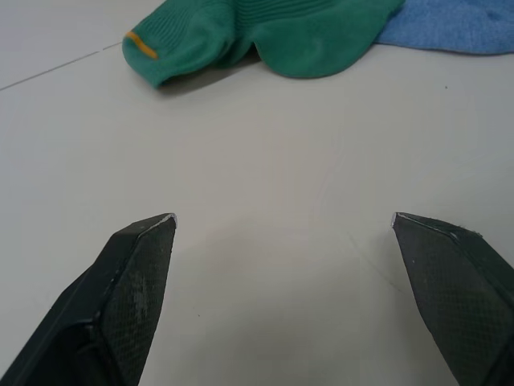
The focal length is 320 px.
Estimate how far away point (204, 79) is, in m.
0.187
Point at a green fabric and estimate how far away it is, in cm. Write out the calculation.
Pixel: (303, 38)
Edges: (123, 43), (371, 43)
Size in pixels = 371 - 123 = 248 px
Real size ≈ 15.2 cm
Distance from the camera = focal length * real size / size in pixels = 320 * 15.2 / 248 = 19.6 cm
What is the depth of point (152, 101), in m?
0.179
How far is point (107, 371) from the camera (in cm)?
5.9
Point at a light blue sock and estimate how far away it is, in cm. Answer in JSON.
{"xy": [459, 26], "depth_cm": 16.1}
